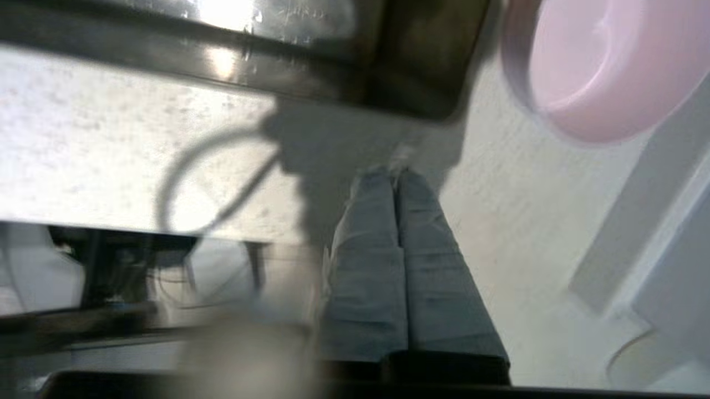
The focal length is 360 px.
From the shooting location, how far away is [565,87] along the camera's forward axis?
0.247 meters

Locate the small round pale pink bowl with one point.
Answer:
[596, 67]

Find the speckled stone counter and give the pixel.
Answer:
[515, 221]

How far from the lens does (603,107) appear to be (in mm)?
238

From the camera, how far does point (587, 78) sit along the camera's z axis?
0.248 metres
